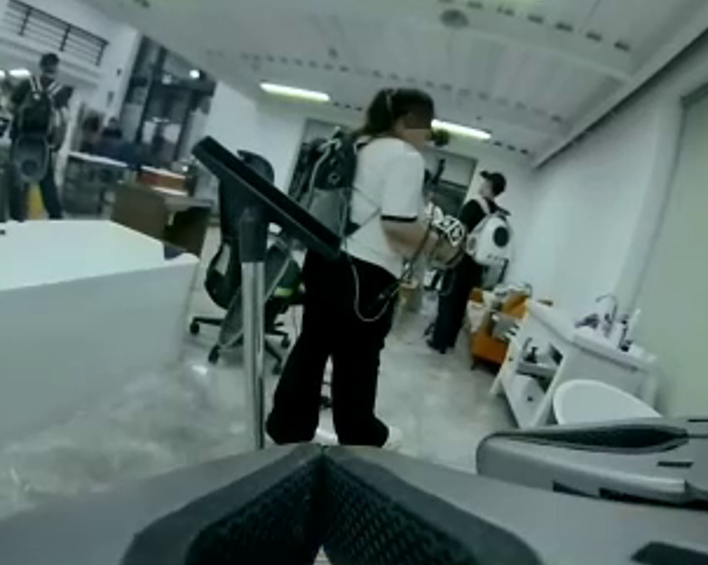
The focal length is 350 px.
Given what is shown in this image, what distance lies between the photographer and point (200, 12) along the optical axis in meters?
3.329

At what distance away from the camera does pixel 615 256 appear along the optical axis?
7.744ft

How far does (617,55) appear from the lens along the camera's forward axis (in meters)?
2.166

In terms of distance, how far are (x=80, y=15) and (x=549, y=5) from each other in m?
6.450

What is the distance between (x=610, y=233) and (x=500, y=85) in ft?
7.085

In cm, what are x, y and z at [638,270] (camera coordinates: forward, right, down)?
(214.6, 197.9, -6.6)

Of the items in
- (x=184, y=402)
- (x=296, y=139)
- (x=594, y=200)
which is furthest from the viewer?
(x=296, y=139)

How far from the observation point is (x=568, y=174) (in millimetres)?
3967

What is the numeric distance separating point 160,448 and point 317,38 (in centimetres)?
435.5

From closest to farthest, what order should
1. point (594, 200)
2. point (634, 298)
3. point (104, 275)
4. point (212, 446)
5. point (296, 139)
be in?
1. point (104, 275)
2. point (212, 446)
3. point (634, 298)
4. point (594, 200)
5. point (296, 139)

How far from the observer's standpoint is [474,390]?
2.616 m

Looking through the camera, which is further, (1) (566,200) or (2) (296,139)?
(2) (296,139)

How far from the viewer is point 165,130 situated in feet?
14.409

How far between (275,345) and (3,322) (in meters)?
1.673

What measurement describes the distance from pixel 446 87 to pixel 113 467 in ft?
15.997

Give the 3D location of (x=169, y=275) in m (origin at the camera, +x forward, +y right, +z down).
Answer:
(1.430, -0.805, -0.028)

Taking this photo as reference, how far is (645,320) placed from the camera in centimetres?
195.6

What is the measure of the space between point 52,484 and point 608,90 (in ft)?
14.874

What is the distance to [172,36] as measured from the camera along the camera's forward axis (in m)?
3.846

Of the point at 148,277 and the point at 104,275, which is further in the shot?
the point at 148,277

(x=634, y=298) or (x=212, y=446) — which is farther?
(x=634, y=298)

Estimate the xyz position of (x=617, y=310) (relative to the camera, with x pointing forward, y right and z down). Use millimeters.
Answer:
(2216, 1845, 206)

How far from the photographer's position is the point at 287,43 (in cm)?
395.6
